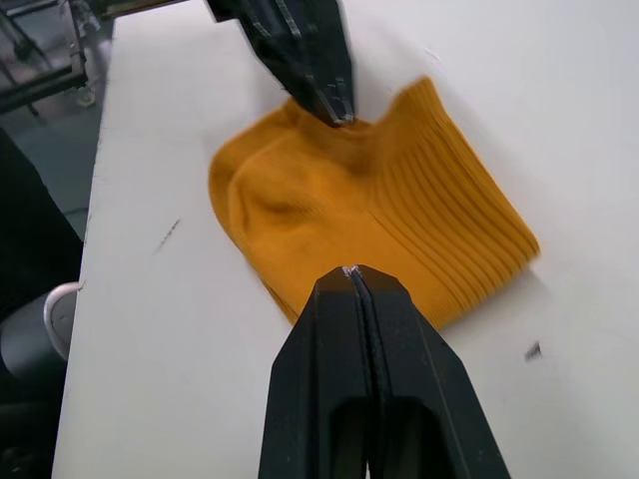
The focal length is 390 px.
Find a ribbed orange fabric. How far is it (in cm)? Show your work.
Location: (393, 197)
Edges: (264, 281), (468, 146)
Size in pixels = sqrt((468 - 264)**2 + (281 - 146)**2) = 245 px
Actual size ~ 8.7 cm
Depth = focal length * actual size / size in pixels = 390 * 8.7 / 245 = 13.8 cm
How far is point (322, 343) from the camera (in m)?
0.07
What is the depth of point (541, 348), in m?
0.12
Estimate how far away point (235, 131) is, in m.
0.20
